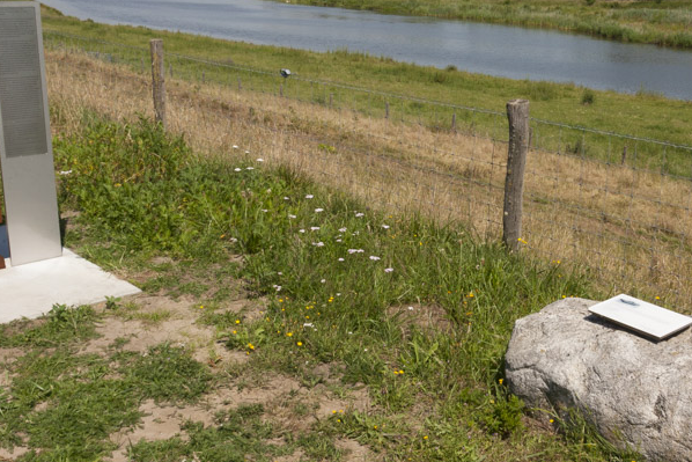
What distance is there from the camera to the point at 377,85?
91.4 ft

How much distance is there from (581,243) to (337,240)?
3427 mm

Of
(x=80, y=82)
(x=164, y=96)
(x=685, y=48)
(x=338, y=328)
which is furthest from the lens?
(x=685, y=48)

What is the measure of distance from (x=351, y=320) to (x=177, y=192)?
9.04ft

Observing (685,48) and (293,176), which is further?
(685,48)

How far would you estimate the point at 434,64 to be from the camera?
3733 centimetres

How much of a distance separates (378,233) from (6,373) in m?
3.07

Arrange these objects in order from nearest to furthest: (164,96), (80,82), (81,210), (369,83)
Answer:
(81,210)
(164,96)
(80,82)
(369,83)

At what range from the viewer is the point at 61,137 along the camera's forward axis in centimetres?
901

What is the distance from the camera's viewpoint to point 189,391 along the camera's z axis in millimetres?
4352

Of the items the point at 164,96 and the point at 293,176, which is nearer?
the point at 293,176

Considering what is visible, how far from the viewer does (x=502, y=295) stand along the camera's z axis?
211 inches

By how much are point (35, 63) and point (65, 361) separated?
244 centimetres

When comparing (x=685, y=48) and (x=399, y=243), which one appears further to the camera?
(x=685, y=48)

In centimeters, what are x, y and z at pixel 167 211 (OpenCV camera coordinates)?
(-151, -17, 682)

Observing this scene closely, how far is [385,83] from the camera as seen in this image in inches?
1121

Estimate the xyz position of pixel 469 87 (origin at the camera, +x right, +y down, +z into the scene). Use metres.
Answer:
(4.41, -5.13, 28.80)

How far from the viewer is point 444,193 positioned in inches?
397

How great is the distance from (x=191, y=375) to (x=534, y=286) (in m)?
2.37

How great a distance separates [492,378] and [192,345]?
5.91ft

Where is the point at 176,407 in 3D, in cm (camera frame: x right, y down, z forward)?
(-89, 93, 425)

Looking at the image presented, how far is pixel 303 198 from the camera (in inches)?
288

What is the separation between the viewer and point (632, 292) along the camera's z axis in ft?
18.7
